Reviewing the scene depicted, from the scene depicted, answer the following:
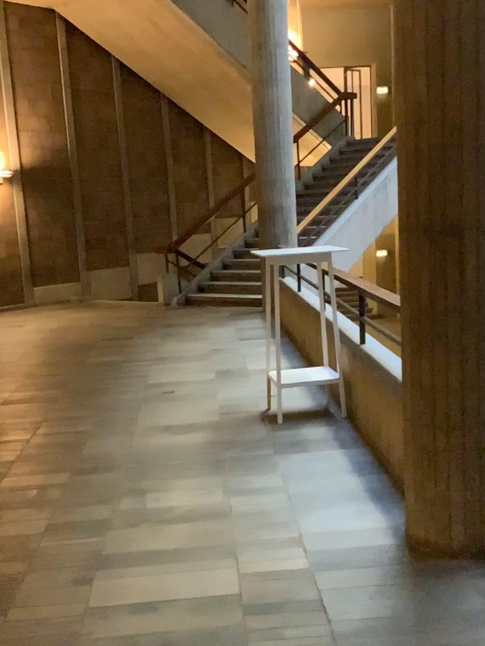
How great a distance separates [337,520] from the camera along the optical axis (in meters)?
4.09

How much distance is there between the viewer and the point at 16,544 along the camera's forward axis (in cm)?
399

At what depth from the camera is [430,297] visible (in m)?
3.55

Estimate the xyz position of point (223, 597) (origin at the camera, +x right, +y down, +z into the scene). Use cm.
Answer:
(-7, 107, 334)

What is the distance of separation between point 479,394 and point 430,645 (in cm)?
104

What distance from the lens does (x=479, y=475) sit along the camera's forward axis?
11.6 ft

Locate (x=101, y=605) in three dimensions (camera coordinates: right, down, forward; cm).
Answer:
(-54, 109, 332)

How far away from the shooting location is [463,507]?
3538 millimetres

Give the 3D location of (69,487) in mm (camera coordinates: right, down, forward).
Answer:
(-943, 899, 4724)

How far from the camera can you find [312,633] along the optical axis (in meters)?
3.02

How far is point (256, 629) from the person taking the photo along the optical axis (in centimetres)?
307

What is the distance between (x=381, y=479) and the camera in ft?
15.1

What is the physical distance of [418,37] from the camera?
3.37 m

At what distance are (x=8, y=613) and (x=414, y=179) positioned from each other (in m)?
2.33
